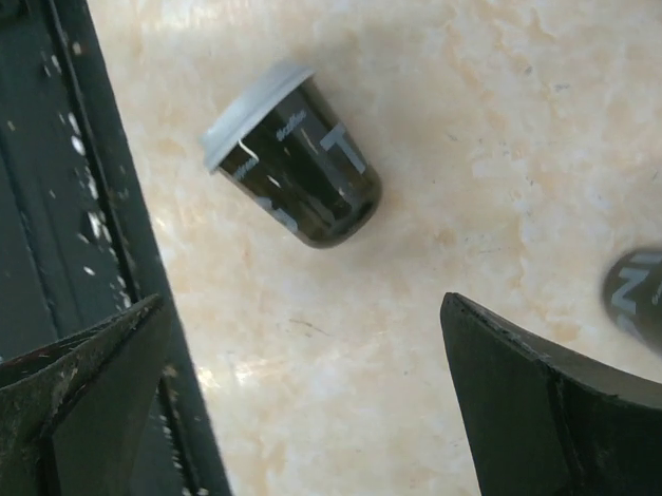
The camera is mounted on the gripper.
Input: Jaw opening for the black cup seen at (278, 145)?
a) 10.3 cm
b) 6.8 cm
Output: b
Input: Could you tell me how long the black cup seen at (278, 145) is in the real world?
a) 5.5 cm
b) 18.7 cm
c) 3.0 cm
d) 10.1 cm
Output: d
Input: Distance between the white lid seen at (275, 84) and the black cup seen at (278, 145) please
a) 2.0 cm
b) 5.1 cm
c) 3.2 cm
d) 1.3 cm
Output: c
